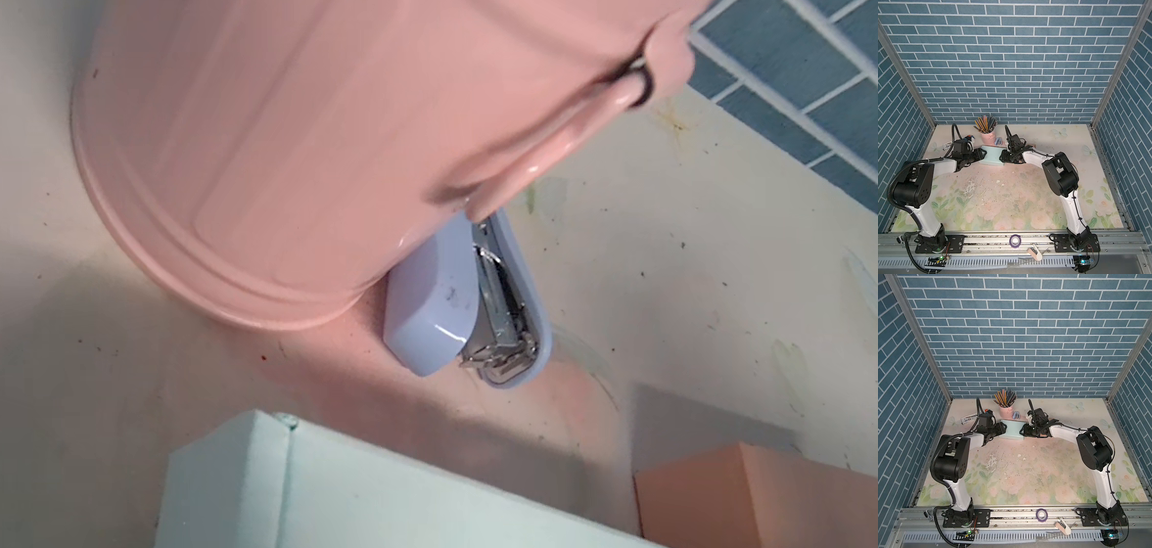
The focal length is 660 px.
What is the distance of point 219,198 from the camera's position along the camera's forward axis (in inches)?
5.38

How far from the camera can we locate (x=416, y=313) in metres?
0.184

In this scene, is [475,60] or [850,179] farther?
[850,179]

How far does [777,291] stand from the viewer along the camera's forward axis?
1.366 ft

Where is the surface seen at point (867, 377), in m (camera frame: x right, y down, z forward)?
(0.260, 0.067, 0.460)

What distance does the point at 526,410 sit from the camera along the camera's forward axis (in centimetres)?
23.1

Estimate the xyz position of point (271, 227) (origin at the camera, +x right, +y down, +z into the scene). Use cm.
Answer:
(-3.6, -0.8, 13.9)

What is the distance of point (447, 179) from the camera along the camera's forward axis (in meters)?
0.132

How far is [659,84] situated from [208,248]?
0.301 feet

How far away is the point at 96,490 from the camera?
126 millimetres

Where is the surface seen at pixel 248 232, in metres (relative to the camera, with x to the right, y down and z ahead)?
(-0.042, -0.008, 0.141)

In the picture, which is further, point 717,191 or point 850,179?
point 850,179

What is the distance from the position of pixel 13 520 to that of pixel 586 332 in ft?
0.702

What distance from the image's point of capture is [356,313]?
19.7cm

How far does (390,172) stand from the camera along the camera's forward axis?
0.128 metres

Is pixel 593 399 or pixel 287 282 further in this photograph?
pixel 593 399

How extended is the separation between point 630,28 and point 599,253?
194 millimetres

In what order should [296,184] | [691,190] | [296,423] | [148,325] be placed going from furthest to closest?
[691,190] → [148,325] → [296,184] → [296,423]

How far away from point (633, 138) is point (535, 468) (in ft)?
0.642

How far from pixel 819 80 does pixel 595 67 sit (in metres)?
0.441

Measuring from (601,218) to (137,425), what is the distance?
22.9 cm

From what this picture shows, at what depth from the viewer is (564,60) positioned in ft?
0.376

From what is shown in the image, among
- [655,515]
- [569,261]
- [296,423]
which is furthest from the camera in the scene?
[569,261]
